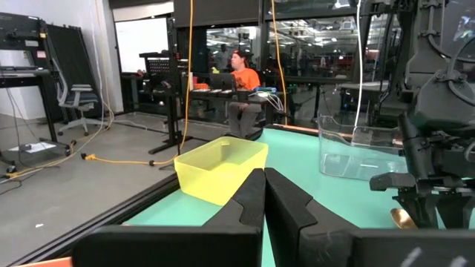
alignment offset from the tool axis to the gold spoon @ (403, 221) (cm; positive means left and down)	[-24, 19]
the gold spoon @ (403, 221) forward distance from tips along the gripper's pointing direction (cm)	21
